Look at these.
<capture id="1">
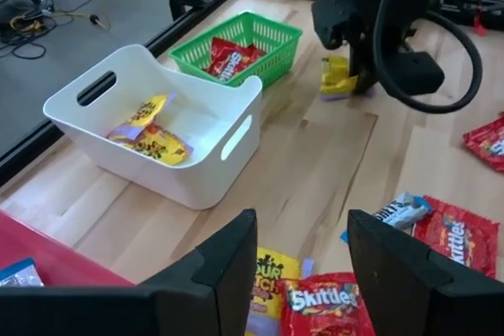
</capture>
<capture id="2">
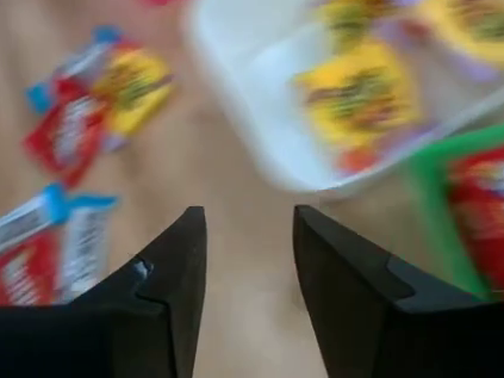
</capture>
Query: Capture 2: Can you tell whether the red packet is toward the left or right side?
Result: left
